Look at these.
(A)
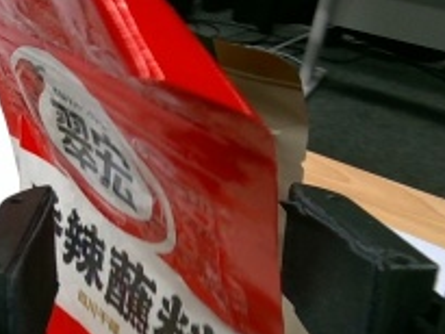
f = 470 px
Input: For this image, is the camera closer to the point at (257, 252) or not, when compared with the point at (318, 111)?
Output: yep
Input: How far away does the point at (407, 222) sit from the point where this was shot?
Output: approx. 385 millimeters
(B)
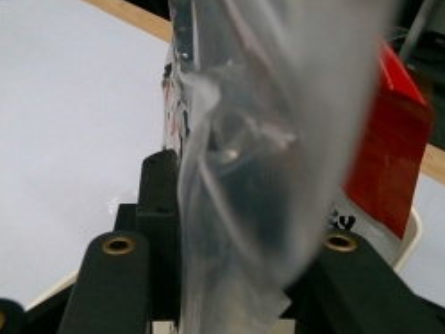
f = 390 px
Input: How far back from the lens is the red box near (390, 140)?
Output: approx. 161 millimeters
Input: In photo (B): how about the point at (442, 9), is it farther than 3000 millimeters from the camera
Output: nope
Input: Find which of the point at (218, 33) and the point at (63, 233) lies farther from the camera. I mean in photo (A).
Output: the point at (218, 33)
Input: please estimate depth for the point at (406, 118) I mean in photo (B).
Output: approx. 149 millimeters
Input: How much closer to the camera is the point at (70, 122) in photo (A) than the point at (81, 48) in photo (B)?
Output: 389 millimeters
